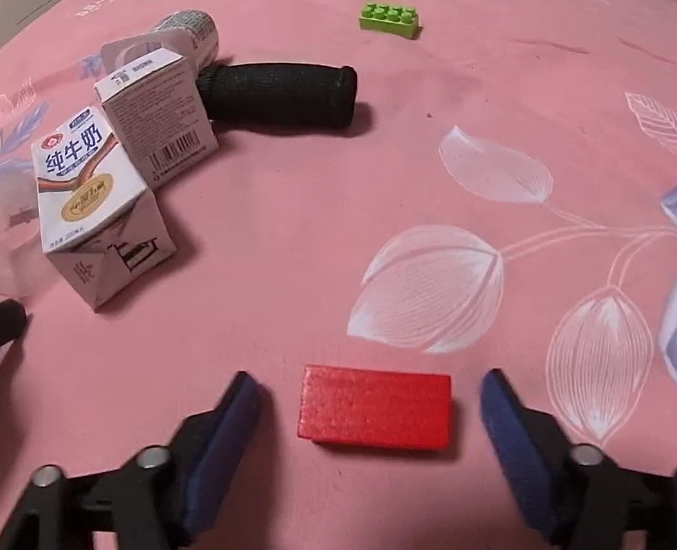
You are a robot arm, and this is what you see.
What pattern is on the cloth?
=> White and purple leaves
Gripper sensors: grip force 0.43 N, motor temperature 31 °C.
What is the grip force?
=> 0.43 N
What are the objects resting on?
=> They are resting on a pink cloth-like covering.
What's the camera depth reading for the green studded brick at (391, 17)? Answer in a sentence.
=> It's about 250 mm away.
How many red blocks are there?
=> There is one red block.
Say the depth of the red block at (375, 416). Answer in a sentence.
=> I'd estimate 94 mm.
